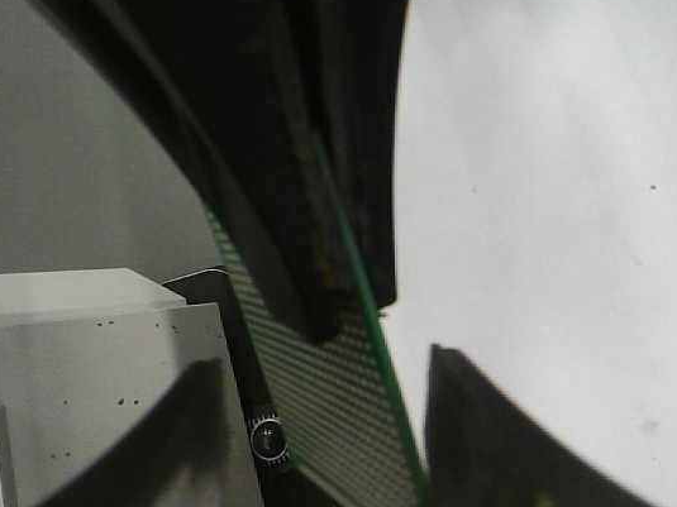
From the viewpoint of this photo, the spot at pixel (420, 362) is 241 mm away.
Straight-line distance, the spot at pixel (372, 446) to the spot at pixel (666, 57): 243 mm.
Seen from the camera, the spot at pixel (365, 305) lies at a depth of 96 mm.
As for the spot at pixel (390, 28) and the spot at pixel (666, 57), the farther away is the spot at pixel (666, 57).
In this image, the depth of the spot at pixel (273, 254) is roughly 91 mm.
